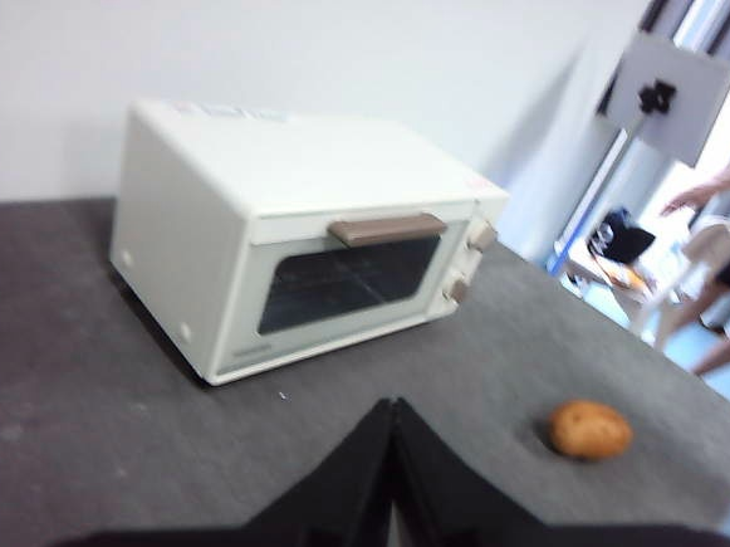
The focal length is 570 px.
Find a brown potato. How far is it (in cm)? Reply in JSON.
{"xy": [587, 428], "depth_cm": 60.7}
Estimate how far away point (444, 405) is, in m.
0.632
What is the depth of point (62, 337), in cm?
53.4
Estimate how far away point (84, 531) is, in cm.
39.5
